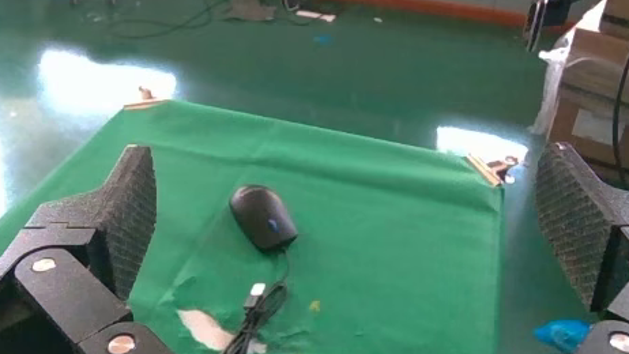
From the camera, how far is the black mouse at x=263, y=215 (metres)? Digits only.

0.70

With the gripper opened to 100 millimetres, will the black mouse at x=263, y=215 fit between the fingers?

yes

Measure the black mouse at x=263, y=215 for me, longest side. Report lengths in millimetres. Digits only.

92

